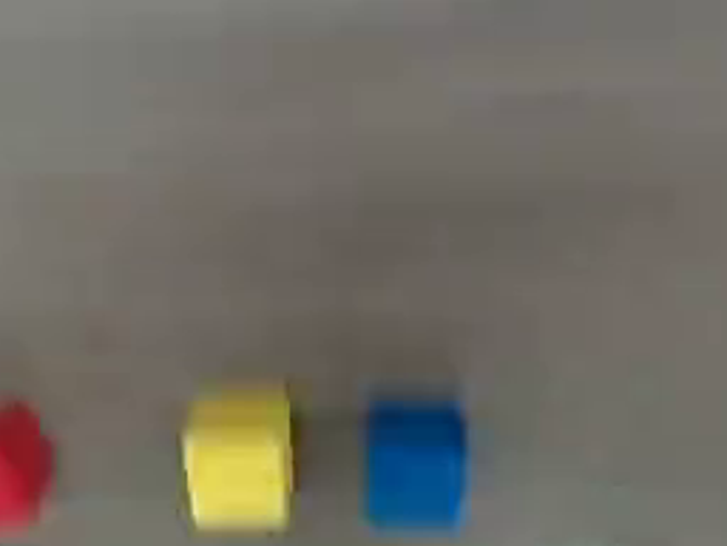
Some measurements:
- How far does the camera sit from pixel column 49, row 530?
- Somewhere near 25.3 in.
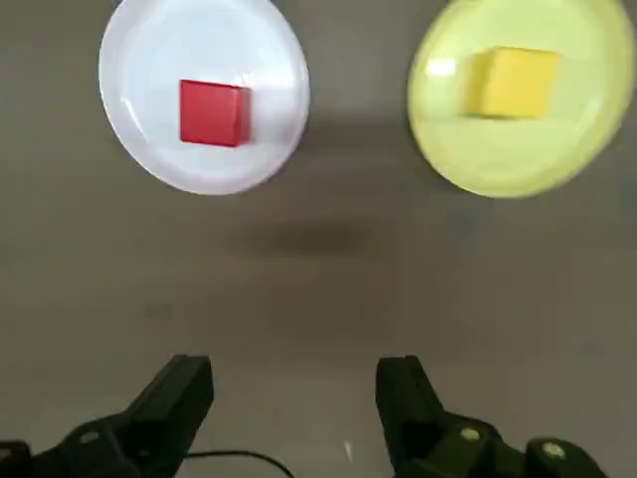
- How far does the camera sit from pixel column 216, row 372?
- Somewhere near 18.2 in.
